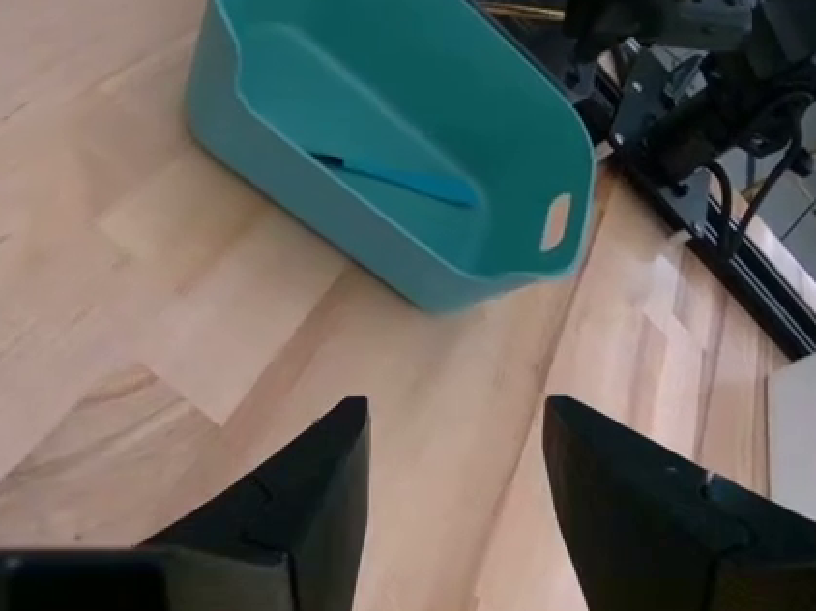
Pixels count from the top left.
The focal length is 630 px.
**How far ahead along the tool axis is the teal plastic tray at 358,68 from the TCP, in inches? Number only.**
12.4

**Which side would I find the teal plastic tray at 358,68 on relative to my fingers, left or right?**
left

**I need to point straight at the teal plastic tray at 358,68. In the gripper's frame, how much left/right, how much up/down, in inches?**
left 1.6 / up 2.4

